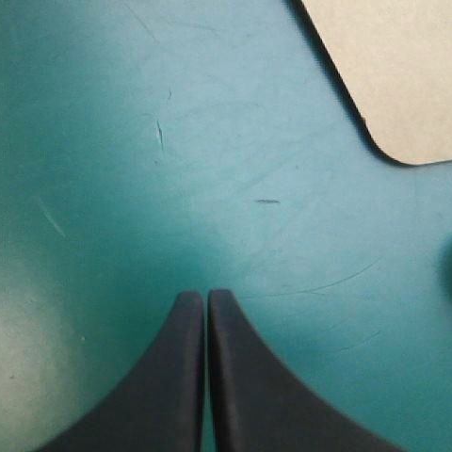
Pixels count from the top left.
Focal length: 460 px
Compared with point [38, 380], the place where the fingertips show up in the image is higher.
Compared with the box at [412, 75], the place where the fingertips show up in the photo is lower.
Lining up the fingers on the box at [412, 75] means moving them 8.5 centimetres right and 5.3 centimetres up.
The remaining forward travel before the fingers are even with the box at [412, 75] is 9.4 centimetres.
